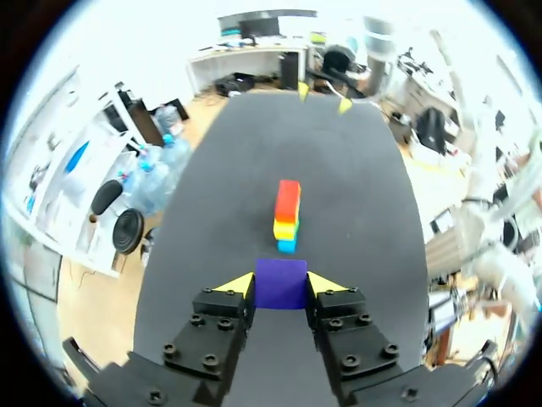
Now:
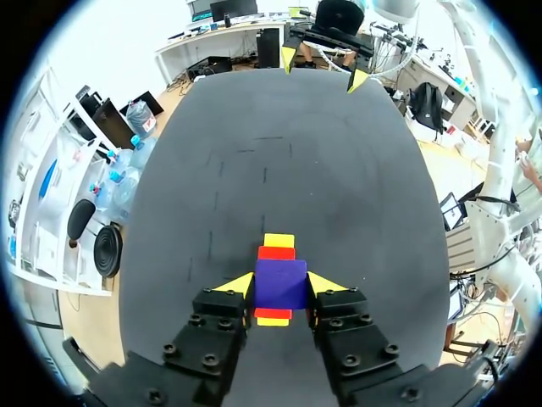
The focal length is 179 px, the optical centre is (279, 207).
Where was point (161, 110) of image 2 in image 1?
[187, 117]
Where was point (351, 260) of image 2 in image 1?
[338, 221]
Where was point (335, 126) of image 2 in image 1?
[335, 138]
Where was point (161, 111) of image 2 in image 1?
[187, 118]
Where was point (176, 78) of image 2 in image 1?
[203, 89]
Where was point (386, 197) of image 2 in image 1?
[368, 185]
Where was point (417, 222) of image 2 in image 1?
[393, 205]
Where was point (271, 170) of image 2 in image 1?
[288, 162]
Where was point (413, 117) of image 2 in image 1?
[418, 140]
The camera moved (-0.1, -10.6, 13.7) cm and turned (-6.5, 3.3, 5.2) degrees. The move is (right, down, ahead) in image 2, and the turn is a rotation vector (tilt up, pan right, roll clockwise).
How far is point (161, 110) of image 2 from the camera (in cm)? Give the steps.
In image 1: (187, 117)
Lens distortion: too large to triangulate
Depth ≈ 154.6 cm
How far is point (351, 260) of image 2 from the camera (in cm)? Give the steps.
In image 1: (338, 221)
Lens distortion: too large to triangulate
Depth ≈ 25.1 cm
